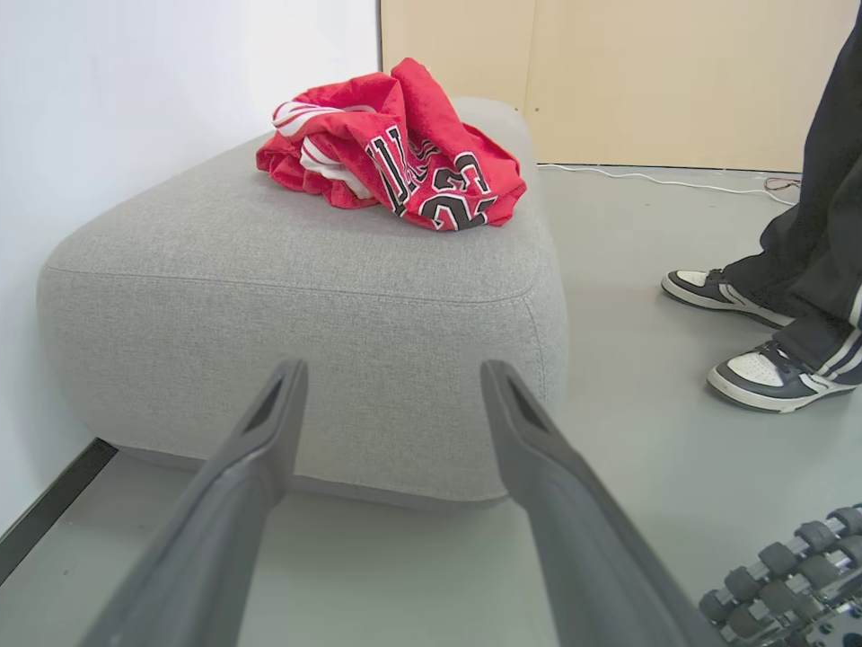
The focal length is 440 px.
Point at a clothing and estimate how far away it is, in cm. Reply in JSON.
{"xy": [404, 153], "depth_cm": 38.3}
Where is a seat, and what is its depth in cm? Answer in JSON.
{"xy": [296, 297], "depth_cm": 36.4}
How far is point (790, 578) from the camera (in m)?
0.296
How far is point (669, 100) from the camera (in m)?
1.575
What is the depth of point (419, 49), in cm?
165.3
